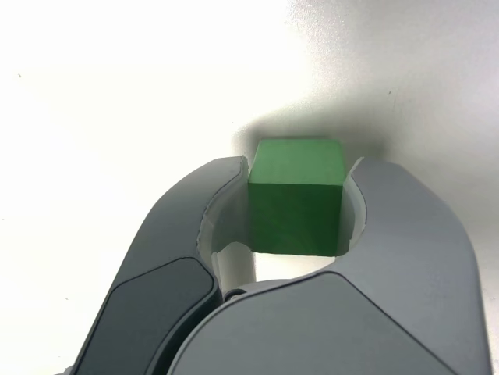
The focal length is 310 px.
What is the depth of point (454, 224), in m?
0.07
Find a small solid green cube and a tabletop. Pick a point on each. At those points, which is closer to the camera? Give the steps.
Small solid green cube: pixel (298, 197), depth: about 11.2 cm
Tabletop: pixel (102, 117), depth: about 16.6 cm
Comparison: 11.2 < 16.6
Closer to the camera: small solid green cube
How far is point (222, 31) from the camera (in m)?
0.13
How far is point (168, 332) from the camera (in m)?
0.06
